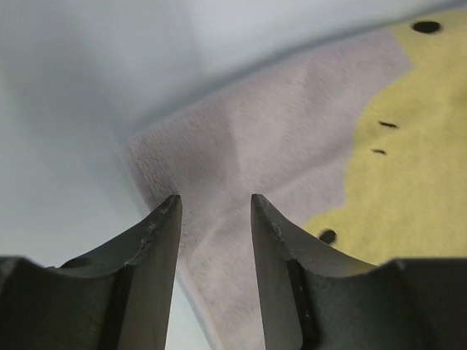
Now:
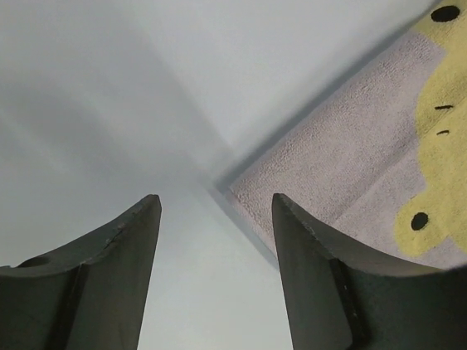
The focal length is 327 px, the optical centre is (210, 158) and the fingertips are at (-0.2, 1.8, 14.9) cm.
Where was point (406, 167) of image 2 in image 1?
[331, 176]
